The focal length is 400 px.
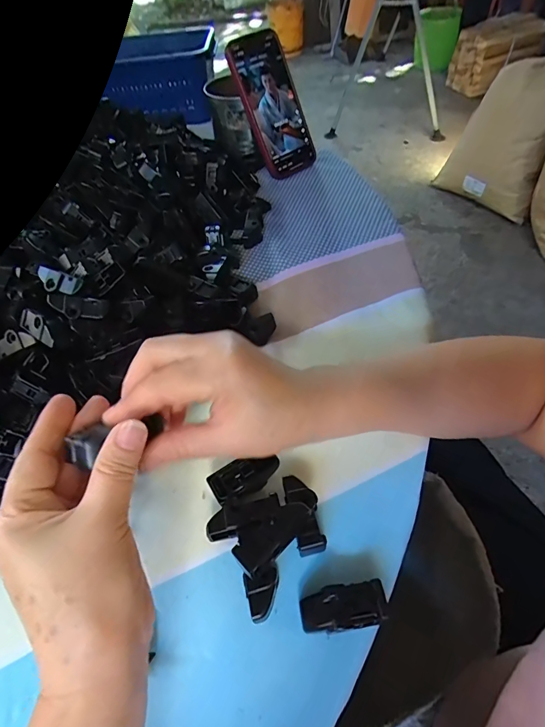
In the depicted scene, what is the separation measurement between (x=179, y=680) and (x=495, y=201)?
2025 millimetres

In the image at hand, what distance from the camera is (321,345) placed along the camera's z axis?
1.144ft

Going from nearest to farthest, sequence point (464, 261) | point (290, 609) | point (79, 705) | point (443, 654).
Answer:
1. point (79, 705)
2. point (290, 609)
3. point (443, 654)
4. point (464, 261)

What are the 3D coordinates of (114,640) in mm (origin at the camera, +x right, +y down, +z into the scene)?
(-63, 111, 162)

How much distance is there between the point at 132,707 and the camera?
6.58 inches

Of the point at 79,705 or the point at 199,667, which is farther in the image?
the point at 199,667

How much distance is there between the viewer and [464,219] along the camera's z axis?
1.856 m

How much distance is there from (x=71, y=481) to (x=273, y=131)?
495 mm

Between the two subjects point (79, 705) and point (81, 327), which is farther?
point (81, 327)

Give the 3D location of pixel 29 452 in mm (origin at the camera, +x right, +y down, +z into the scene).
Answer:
(-121, 44, 202)

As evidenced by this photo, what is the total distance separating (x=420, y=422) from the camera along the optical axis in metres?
0.278

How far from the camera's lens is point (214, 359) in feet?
0.692

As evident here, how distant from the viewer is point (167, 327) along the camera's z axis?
1.095 ft

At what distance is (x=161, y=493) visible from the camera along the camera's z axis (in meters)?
0.290

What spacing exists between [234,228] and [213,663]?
41.4 centimetres

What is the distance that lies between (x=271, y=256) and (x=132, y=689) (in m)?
0.382

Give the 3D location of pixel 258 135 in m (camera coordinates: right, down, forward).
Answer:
(-0.019, -0.298, 0.527)

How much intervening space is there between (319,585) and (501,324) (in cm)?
148.7

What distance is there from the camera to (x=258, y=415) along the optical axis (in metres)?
0.216

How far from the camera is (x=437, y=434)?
11.42 inches

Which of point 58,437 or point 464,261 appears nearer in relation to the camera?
point 58,437

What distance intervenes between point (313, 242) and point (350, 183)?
0.472 ft

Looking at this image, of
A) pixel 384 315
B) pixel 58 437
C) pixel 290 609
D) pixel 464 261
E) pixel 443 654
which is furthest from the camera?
pixel 464 261
